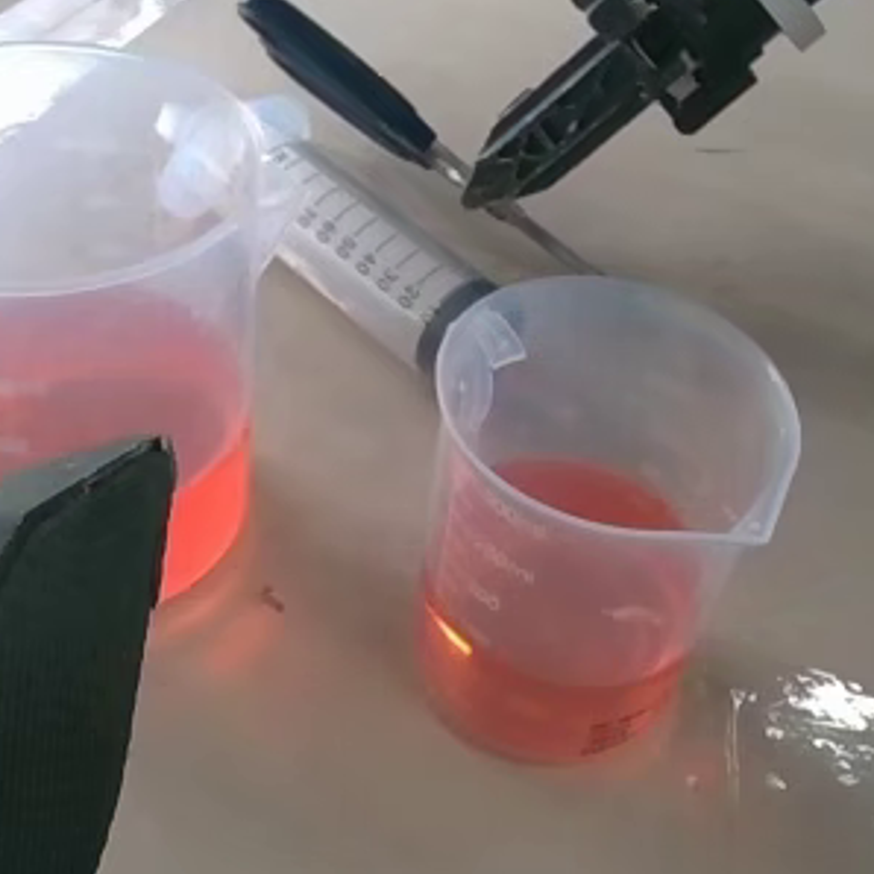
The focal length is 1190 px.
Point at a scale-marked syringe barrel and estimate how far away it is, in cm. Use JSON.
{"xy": [385, 271], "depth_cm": 36.6}
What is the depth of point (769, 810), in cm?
27.4
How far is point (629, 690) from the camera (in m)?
0.251
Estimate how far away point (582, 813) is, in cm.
26.6
